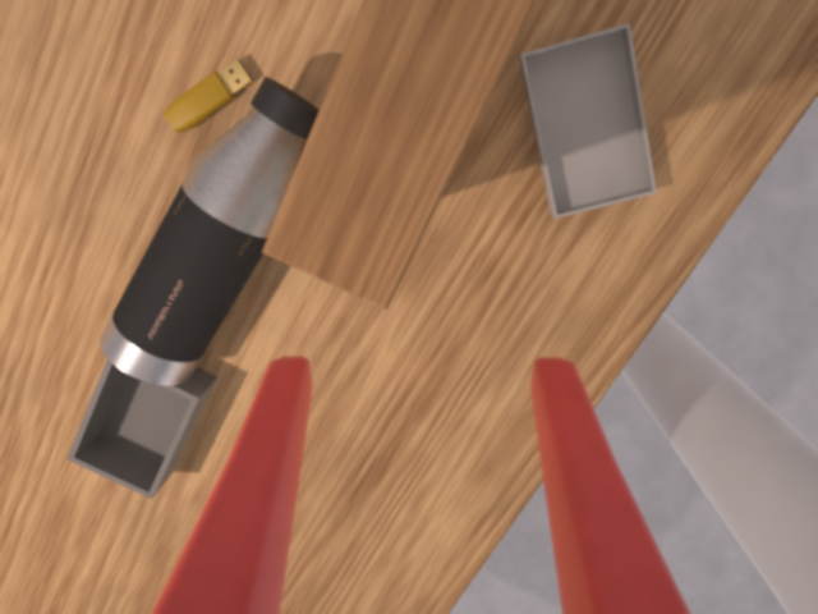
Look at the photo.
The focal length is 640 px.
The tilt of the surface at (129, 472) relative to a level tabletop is 90°.
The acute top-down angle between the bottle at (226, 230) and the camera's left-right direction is 57°.
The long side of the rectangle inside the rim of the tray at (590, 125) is 75 millimetres.
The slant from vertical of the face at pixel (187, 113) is 89°.
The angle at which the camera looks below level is 73°.
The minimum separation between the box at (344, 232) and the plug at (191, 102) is 64 millimetres.
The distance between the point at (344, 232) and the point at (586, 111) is 202 millimetres.
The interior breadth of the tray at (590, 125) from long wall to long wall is 46 millimetres.
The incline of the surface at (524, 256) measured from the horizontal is 0°.
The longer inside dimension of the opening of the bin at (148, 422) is 63 millimetres.
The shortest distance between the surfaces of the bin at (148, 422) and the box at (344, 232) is 137 millimetres.
